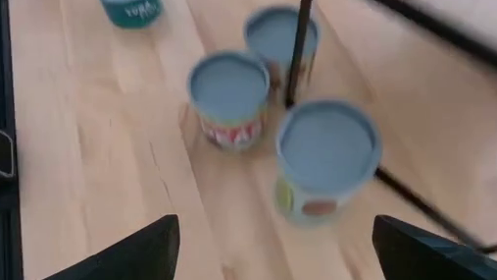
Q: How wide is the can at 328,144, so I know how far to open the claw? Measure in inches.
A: About 2.3 inches, judging by the image.
